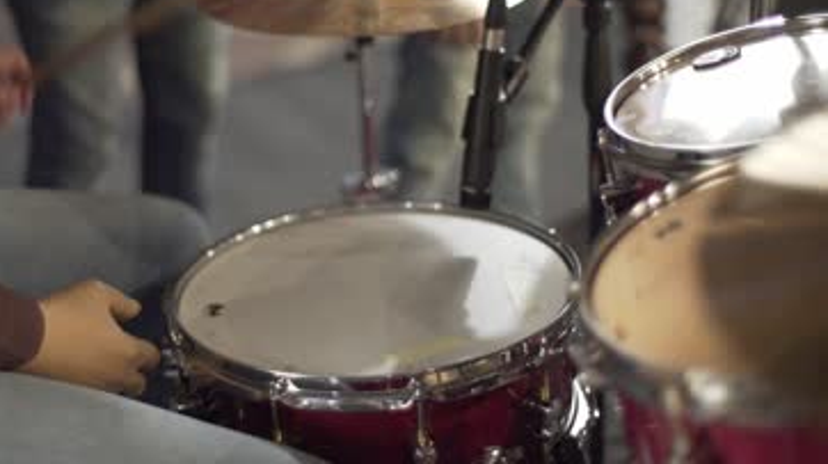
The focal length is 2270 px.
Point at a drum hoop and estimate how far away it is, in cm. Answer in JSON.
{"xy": [369, 385], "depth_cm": 197.8}
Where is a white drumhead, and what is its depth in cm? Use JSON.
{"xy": [371, 291], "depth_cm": 219.4}
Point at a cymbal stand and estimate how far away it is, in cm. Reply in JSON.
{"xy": [357, 56], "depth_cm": 248.4}
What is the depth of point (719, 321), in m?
1.680
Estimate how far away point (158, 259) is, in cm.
236.0
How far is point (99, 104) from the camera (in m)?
2.920
